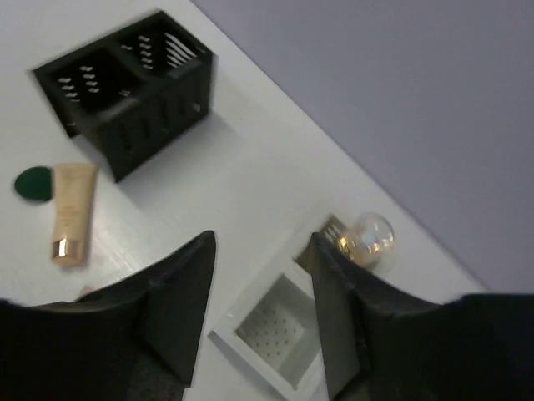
To reach the black organizer located at (162, 89), the tube would have to move horizontally in the image, toward the right.
For the black organizer located at (162, 89) versus the tube in the camera frame, the vertical direction is up.
